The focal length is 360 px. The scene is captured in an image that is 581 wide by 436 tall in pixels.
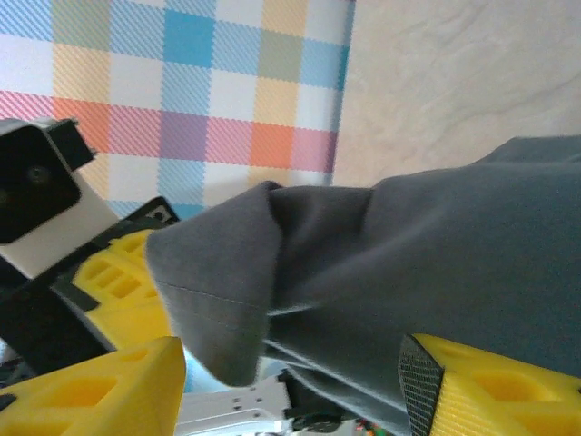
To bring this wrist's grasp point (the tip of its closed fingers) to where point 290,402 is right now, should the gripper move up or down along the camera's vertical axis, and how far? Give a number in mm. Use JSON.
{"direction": "down", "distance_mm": 210}

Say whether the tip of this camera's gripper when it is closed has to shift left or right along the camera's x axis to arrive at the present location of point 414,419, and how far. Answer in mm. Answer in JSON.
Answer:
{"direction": "right", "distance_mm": 29}

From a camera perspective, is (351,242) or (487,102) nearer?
(351,242)

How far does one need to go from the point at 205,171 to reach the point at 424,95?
16.45 inches

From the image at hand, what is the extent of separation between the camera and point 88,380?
0.07 m

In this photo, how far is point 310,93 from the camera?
0.73 meters

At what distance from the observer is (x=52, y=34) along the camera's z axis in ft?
1.91

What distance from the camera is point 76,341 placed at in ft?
0.54

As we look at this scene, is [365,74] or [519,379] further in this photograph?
[365,74]

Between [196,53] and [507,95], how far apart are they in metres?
0.52

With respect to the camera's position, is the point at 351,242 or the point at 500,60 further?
the point at 500,60

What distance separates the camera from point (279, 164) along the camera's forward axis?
74.2 cm

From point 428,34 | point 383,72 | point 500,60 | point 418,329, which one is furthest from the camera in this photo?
point 383,72

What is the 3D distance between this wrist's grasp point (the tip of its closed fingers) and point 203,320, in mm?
27

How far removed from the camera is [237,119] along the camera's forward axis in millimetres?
696

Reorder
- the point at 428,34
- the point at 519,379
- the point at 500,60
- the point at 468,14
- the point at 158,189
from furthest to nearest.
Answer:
1. the point at 158,189
2. the point at 428,34
3. the point at 468,14
4. the point at 500,60
5. the point at 519,379

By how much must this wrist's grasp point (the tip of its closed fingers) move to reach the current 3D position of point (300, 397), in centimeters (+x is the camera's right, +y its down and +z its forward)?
(1.7, 20.3, 38.2)

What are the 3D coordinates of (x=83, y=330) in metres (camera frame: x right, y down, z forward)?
(-0.096, 0.053, 0.168)

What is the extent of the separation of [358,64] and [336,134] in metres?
0.16

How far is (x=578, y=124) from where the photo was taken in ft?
0.93

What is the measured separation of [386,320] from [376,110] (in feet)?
1.72

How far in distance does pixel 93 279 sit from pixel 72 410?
0.10 m

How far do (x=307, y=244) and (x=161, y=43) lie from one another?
656mm

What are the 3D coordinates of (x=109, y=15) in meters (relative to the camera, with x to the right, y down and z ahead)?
(-0.300, -0.345, 0.599)

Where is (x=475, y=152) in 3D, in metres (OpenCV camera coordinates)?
(0.203, -0.072, 0.381)

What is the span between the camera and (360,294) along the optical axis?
10.3 cm

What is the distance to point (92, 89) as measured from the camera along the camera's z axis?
61.4 centimetres
